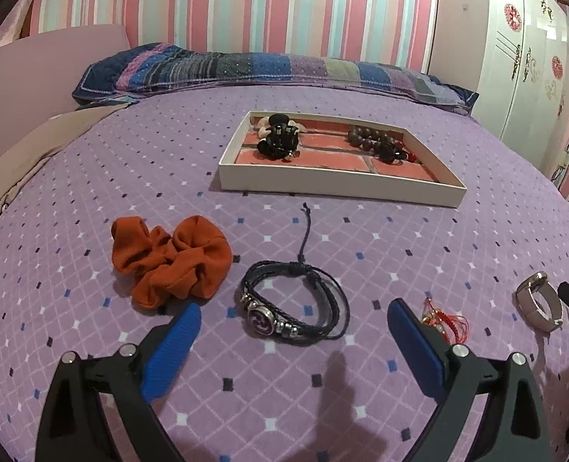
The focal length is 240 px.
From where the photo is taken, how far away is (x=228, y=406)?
110mm

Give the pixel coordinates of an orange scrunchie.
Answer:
(170, 262)

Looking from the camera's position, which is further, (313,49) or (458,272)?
(313,49)

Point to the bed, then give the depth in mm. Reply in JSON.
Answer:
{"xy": [409, 249], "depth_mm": 217}

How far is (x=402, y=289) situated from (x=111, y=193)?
36.4 cm

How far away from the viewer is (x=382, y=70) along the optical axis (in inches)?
37.33

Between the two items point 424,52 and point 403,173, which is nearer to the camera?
point 403,173

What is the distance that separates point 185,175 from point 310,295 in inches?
9.33

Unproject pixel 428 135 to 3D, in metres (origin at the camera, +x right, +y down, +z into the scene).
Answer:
(0.395, -0.266, 0.539)

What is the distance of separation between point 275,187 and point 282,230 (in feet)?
0.219

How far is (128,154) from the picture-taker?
363 millimetres

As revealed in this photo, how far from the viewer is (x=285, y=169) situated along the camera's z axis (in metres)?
0.258

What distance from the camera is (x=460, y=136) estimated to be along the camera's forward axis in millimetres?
621

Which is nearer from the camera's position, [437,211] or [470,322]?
[470,322]

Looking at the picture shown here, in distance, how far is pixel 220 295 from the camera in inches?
6.66

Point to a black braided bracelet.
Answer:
[294,301]

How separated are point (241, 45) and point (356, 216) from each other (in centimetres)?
163.7

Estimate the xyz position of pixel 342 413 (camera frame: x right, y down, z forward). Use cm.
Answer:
(3.3, 10.8, 10.9)

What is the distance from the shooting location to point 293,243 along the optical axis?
21.7 cm

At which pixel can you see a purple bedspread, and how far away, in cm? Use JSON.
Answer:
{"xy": [370, 249], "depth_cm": 21.6}

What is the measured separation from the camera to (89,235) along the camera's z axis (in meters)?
0.203

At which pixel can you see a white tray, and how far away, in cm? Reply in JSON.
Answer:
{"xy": [339, 178], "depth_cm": 26.4}
